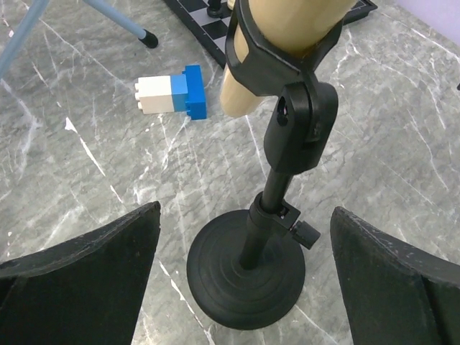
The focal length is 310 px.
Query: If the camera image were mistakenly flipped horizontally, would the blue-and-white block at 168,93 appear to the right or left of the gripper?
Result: Right
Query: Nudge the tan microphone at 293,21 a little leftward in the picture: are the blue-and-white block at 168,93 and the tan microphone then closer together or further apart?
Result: Closer together
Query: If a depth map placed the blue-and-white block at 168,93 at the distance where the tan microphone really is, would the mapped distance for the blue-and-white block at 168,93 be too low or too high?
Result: Too low
